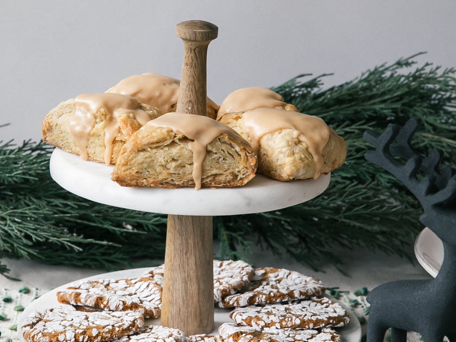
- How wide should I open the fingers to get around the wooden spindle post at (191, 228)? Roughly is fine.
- about 38 millimetres
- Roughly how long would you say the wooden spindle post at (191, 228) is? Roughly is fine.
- about 272 millimetres
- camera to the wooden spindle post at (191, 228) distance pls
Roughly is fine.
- about 1088 millimetres
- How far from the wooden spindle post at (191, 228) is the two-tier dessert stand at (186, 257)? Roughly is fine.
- about 27 millimetres
